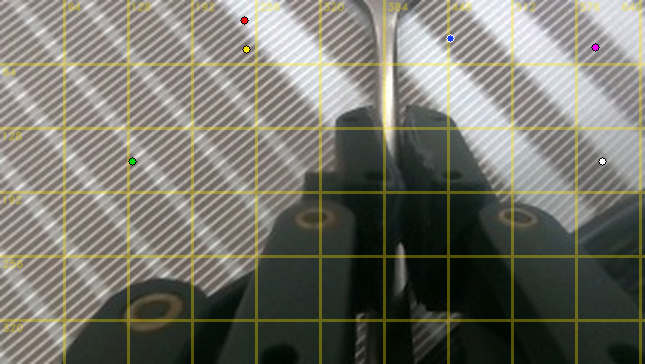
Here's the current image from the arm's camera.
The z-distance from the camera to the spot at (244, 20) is 11.5 centimeters.
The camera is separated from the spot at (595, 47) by 11.1 centimeters.
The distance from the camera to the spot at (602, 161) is 10.7 centimeters.
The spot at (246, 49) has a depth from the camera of 11.4 centimeters.
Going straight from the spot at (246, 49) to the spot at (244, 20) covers 0.7 centimeters.
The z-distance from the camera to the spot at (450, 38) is 11.3 centimeters.
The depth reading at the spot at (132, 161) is 11.1 centimeters.
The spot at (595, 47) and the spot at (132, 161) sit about 11.2 centimeters from each other.
